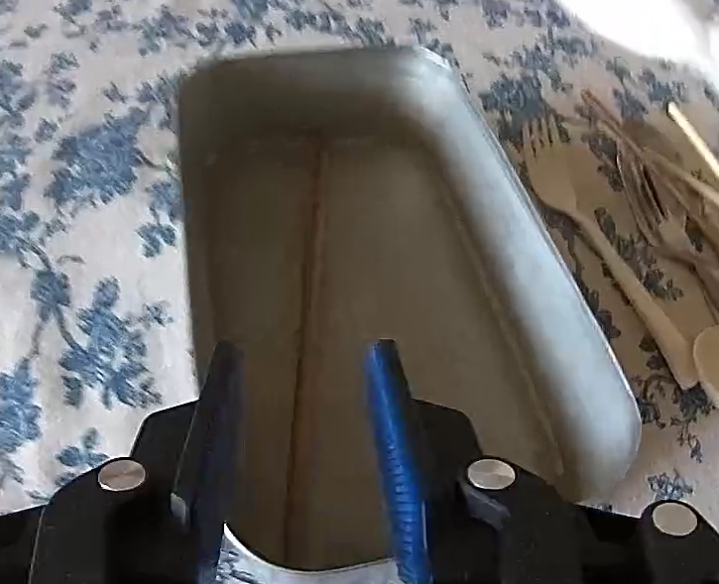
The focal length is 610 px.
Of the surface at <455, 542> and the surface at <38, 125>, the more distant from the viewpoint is the surface at <38, 125>.
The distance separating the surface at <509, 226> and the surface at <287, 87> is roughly 0.12 metres.
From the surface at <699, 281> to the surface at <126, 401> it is 0.26 metres.
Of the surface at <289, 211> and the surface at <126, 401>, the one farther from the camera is the surface at <289, 211>.
